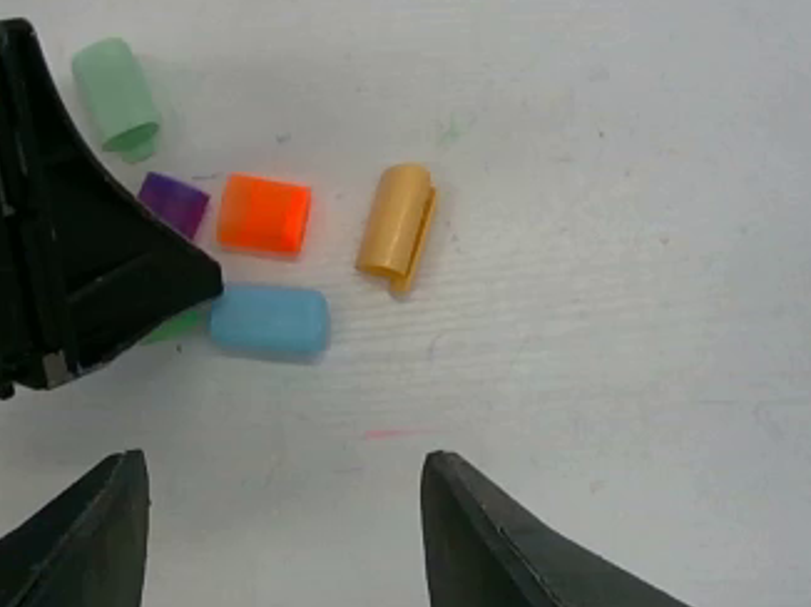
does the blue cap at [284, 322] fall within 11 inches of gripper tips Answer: Yes
